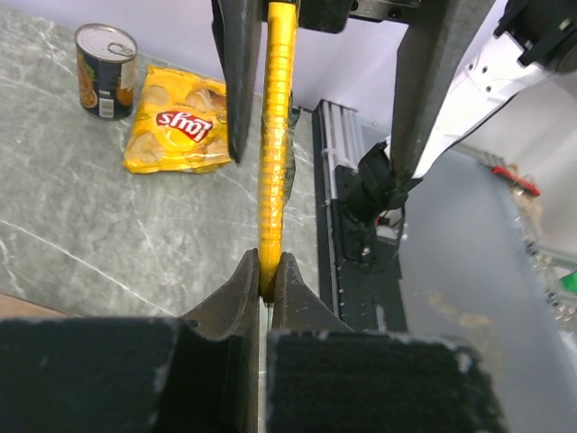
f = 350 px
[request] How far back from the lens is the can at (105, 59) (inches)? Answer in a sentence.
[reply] Seen from the camera, the can at (105, 59) lies at a depth of 17.5 in.
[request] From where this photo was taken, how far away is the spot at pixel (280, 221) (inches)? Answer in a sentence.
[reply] The range from the camera to the spot at pixel (280, 221) is 5.1 in.
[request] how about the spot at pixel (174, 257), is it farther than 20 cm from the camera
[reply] Yes
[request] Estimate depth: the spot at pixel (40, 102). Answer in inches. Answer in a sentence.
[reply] The spot at pixel (40, 102) sits 19.6 in from the camera.
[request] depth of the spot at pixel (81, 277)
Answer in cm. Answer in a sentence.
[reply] In this image, the depth of the spot at pixel (81, 277) is roughly 40.2 cm.
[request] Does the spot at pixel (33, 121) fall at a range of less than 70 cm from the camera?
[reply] Yes
